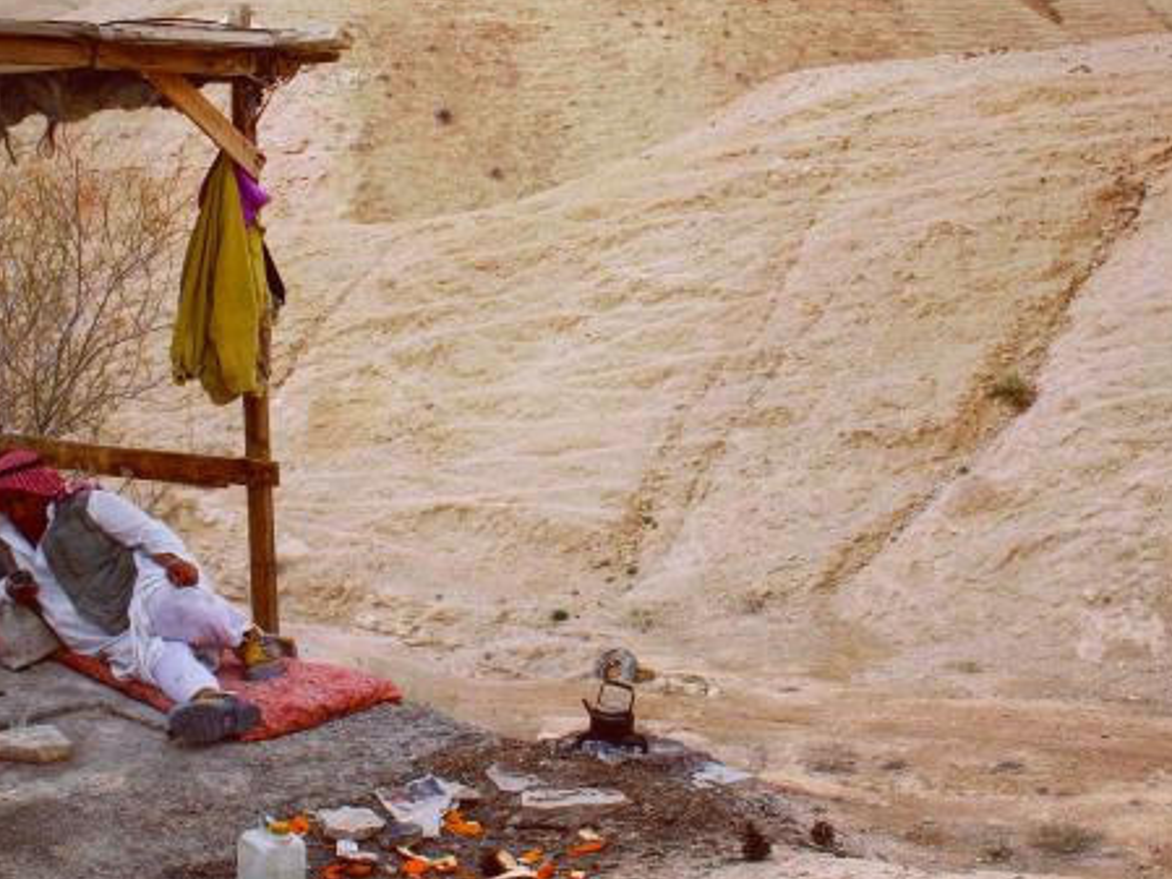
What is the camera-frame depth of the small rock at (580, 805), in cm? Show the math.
Opposite edges: (516, 807), (629, 805)
Actual size parallel to the image plane ≈ 38.2 cm
Size in the image = sqrt((629 - 516)^2 + (807 - 805)^2) = 113 px
Focal length ≈ 1660 px
Depth = focal length * actual size / size in the image = 1660 * 38.2 / 113 = 561.2 cm
